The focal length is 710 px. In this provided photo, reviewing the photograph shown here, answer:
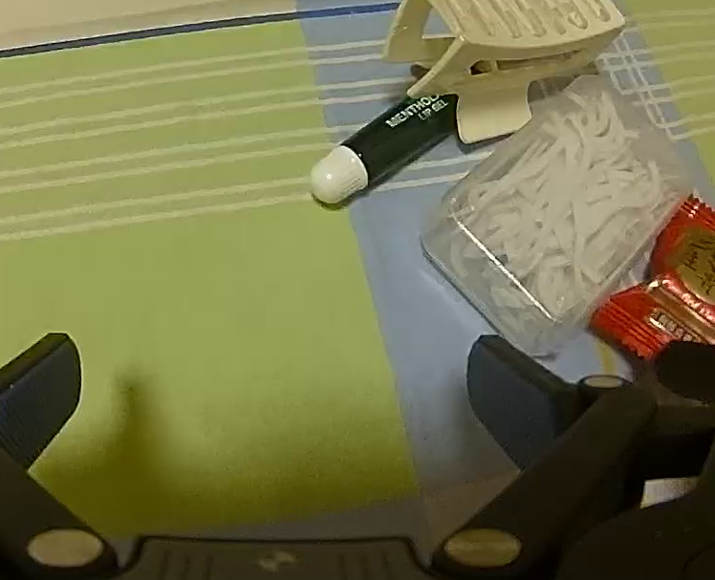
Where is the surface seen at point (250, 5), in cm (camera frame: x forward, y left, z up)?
(24.6, 3.8, 10.5)

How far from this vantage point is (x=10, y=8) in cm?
23.0

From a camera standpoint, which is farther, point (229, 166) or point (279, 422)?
point (229, 166)

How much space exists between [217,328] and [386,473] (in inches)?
2.60

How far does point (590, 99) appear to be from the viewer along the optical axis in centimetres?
22.6

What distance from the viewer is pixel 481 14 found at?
0.20 meters

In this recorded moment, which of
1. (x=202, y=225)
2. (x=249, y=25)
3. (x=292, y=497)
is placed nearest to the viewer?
(x=292, y=497)

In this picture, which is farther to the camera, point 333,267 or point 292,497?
point 333,267

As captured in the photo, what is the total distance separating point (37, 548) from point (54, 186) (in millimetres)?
177

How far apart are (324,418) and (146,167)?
0.10 meters

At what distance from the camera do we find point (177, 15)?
0.788ft

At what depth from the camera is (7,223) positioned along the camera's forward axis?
208mm

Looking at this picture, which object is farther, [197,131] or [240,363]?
[197,131]

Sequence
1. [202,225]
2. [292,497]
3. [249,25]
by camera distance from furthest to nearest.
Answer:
[249,25]
[202,225]
[292,497]

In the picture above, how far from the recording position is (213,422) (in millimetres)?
201

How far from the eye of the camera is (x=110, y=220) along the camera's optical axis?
0.704 feet

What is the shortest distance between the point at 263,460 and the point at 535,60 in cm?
15.3

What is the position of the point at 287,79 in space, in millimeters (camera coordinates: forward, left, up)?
(239, 24, 73)

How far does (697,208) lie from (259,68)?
6.52 inches

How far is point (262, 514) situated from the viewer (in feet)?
0.64

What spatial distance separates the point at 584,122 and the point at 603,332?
0.224ft

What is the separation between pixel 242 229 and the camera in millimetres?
220

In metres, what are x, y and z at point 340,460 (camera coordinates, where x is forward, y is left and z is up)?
(0.203, 0.004, -0.050)
